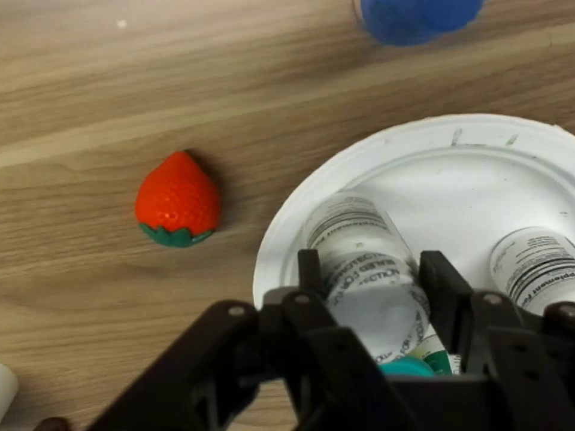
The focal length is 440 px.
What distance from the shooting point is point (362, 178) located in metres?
0.223

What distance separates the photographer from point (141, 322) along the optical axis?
0.301 metres

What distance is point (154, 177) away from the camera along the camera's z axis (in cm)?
22.1

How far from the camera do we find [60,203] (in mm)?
261

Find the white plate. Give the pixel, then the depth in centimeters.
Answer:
(481, 128), 20.4 centimeters

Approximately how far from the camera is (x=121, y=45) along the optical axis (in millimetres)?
219

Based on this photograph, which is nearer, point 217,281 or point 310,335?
point 310,335

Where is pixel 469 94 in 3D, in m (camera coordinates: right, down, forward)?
(0.091, -0.060, 0.220)

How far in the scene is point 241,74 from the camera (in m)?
0.222

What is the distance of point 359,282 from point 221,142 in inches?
4.92

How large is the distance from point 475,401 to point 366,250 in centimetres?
7.7

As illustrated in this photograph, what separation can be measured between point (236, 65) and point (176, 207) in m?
0.077

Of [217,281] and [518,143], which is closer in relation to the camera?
[518,143]

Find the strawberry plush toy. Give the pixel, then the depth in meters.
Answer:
(179, 197), 0.213 meters

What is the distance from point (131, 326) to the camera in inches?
11.93

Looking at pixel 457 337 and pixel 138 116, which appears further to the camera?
pixel 138 116

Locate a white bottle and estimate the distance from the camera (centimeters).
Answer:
(353, 225), 18.4 centimeters

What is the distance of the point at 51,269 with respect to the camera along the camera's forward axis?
0.933 ft

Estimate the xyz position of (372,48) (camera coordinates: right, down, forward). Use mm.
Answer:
(41, -81, 212)

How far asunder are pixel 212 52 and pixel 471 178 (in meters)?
0.148
